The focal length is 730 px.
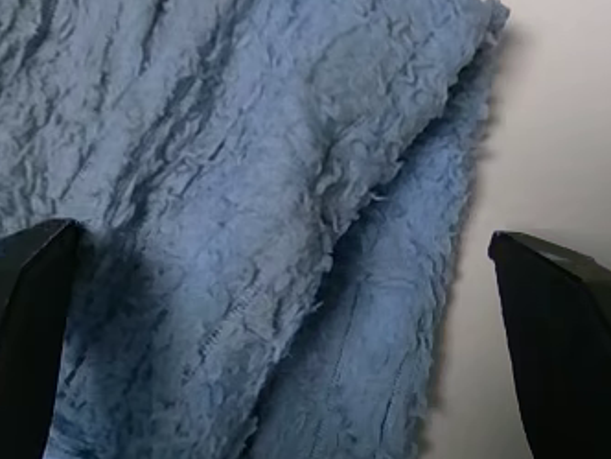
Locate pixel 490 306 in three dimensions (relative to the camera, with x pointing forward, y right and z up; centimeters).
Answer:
(13.0, 3.2, -1.3)

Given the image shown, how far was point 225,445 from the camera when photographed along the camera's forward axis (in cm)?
11.9

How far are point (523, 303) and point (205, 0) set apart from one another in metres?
0.078

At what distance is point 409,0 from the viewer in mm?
131

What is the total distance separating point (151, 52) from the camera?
0.134 meters

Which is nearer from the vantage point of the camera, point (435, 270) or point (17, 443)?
point (17, 443)

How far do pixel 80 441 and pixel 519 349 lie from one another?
0.073 metres

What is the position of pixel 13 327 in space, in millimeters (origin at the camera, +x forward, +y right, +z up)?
(85, -35, -12)

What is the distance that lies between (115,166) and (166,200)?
1.1cm

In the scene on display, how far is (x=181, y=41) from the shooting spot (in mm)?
133

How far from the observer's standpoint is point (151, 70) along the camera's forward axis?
132 mm

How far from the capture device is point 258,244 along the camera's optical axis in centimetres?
12.4

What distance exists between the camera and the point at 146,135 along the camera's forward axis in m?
0.129

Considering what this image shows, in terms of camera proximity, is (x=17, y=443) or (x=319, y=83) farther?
(x=319, y=83)

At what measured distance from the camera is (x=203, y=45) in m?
0.133

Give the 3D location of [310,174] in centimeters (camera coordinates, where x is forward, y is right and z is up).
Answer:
(12.6, 0.1, 1.0)

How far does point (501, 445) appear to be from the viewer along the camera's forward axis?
12.4cm

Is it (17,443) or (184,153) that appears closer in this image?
(17,443)

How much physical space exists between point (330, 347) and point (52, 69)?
0.074 metres

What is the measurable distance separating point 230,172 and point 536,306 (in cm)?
5.5

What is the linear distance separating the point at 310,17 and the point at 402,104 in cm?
2.4
